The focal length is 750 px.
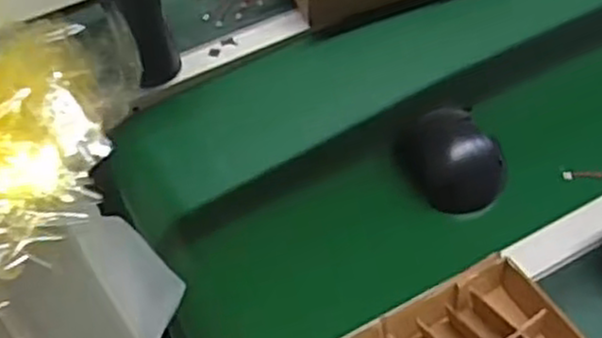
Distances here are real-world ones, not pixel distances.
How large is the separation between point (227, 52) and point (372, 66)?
0.672 feet

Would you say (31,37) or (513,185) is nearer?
(31,37)

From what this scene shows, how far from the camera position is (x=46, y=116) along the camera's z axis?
294 millimetres

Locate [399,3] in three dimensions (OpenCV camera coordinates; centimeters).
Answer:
(13.6, -22.9, 101.8)

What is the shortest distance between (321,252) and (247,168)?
17.3cm

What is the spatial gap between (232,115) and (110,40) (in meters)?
0.645

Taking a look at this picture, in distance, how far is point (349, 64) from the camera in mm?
1025

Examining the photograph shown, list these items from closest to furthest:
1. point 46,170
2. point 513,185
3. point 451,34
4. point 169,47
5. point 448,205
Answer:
point 46,170 → point 448,205 → point 169,47 → point 451,34 → point 513,185

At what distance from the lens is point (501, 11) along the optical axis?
3.489 feet

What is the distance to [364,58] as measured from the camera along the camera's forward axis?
40.67 inches

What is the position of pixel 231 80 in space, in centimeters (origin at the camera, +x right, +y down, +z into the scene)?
(-9.1, -11.6, 98.1)

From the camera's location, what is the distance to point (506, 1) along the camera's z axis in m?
1.055

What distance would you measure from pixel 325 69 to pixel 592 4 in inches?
16.82

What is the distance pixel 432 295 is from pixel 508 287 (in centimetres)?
8.4

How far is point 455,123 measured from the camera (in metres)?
0.784

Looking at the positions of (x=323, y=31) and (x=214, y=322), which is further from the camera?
(x=323, y=31)

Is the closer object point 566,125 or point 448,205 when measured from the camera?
point 448,205

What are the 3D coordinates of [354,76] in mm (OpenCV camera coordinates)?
(74, -128, 1031)

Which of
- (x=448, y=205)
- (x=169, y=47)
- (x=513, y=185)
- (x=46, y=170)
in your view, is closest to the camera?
(x=46, y=170)

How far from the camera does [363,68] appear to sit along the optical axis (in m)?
1.034

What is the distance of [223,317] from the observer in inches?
32.05

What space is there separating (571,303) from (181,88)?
1.745ft

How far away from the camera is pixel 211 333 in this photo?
0.807 m
